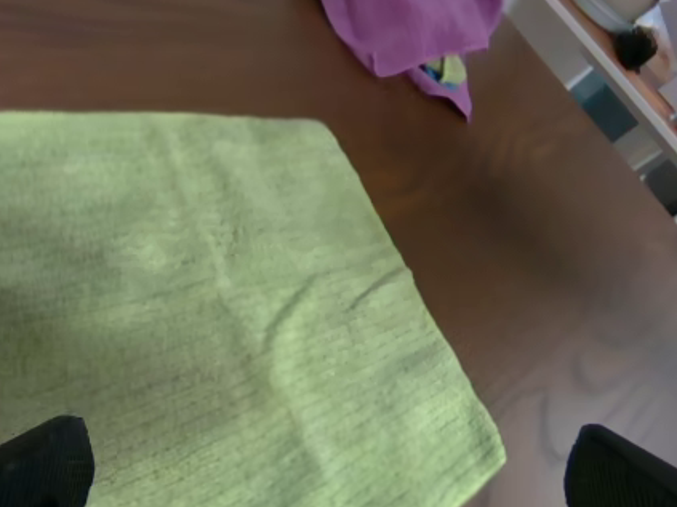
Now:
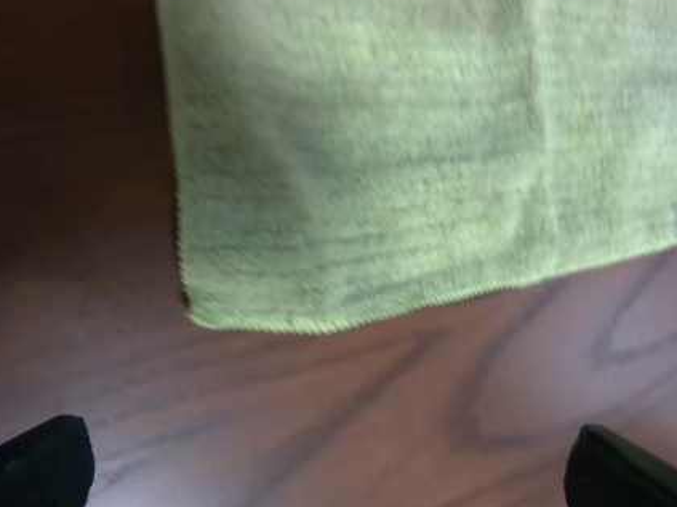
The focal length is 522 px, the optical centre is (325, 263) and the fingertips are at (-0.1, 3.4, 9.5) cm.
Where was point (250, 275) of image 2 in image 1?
out of view
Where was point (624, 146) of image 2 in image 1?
[400, 432]
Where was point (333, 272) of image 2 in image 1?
out of view
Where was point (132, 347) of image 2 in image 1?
out of view
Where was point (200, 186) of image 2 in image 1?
out of view
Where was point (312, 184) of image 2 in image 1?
out of view
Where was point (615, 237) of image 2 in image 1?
out of view
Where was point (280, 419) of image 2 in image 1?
out of view
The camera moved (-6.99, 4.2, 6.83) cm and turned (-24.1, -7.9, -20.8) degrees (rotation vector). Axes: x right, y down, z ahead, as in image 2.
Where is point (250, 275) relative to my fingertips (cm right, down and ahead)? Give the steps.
Match in image 1: out of view, so can't triangulate
Depth by eye ~ 16.3 cm
Right of the camera = (x - centre x) * depth / focal length = (250 - 325) * 16.3 / 522 = -2.3 cm
Down from the camera = (y - centre y) * depth / focal length = (275 - 263) * 16.3 / 522 = 0.4 cm
Offset = (right, down, depth) - fingertips = (-2.3, 0.4, 16.3) - (-0.1, 3.4, 9.5) = (-2.2, -3.0, 6.8) cm
Between the fingers? no
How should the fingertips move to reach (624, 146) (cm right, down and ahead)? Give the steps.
Match in image 1: (400, 432)
Lens distortion: small
Corrected for the turn = (400, 432) rotated by (24.1, 7.9, 20.8) degrees = (444, 240)
Parallax in x = 444 - 624 = -180 px
Pixels from centre = 444 - 325 = 119 px
Depth = (focal length * move right - pixels from centre * move ahead) / parallax = (522 * (-6.99) - 119 * 6.83) / (-180) = (-3648.78 - 812.77) / (-180) = -4461.55 / (-180) = 24.8 cm
Right of the camera ~ 14.4 cm
Down from the camera ~ -5.6 cm
Offset = (right, down, depth) - fingertips = (14.4, -5.6, 24.8) - (-0.1, 3.4, 9.5) = (14.5, -9.0, 15.3) cm
Between the fingers? no
